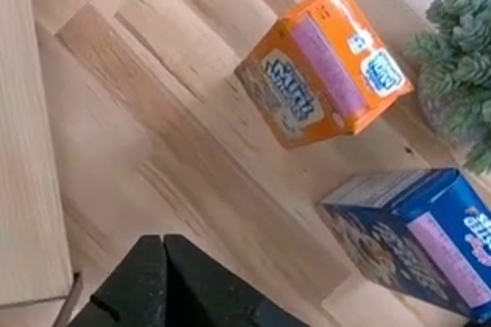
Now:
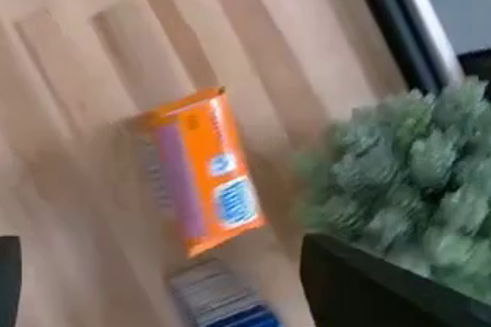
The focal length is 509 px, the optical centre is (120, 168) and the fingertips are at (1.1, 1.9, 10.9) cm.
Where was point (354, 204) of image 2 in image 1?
[485, 58]
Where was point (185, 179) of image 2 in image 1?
[330, 63]
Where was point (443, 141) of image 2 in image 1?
out of view
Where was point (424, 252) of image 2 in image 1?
out of view
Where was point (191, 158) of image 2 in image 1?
[331, 43]
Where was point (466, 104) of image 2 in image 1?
out of view
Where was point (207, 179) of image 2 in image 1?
[351, 57]
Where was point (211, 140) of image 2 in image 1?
[344, 23]
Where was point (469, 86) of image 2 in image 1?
out of view
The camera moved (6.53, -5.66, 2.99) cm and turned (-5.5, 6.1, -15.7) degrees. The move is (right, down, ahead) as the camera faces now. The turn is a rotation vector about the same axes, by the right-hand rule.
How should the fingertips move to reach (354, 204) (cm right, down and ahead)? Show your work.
Match in image 1: (485, 58)
Lens distortion: small
Without the rotation = (485, 58) rotated by (5.5, -6.1, 15.7) degrees = (435, 107)
Shift in y = 107 - 204 = -97 px
Pixels from centre = 107 - 168 = -61 px
Depth = (focal length * move down - pixels from centre * move ahead) / shift = (509 * (-5.66) - (-61) * 2.99) / (-97) = (-2880.94 - (-182.39)) / (-97) = -2698.55 / (-97) = 27.8 cm
Right of the camera = (x - centre x) * depth / focal length = (354 - 120) * 27.8 / 509 = 12.8 cm
Down from the camera = (y - centre y) * depth / focal length = (204 - 168) * 27.8 / 509 = 2.0 cm
From the fingertips = (right, down, depth) - fingertips = (12.8, 2.0, 27.8) - (1.1, 1.9, 10.9) = (11.7, 0.1, 16.9) cm
If I closed now, would that point be between the fingertips? no
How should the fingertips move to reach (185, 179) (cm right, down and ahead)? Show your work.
Match in image 1: (330, 63)
Lens distortion: small
Without the rotation = (330, 63) rotated by (5.5, -6.1, 15.7) degrees = (299, 70)
Shift in x = 299 - 185 = 114 px
Pixels from centre = 299 - 120 = 179 px
Depth = (focal length * move right - pixels from centre * move ahead) / shift = (509 * 6.53 - 179 * 2.99) / 114 = (3323.77 - 535.21) / 114 = 2788.56 / 114 = 24.5 cm
Right of the camera = (x - centre x) * depth / focal length = (185 - 120) * 24.5 / 509 = 3.1 cm
Down from the camera = (y - centre y) * depth / focal length = (179 - 168) * 24.5 / 509 = 0.5 cm
From the fingertips = (right, down, depth) - fingertips = (3.1, 0.5, 24.5) - (1.1, 1.9, 10.9) = (2.0, -1.4, 13.6) cm
If I closed now, would that point be between the fingertips? no
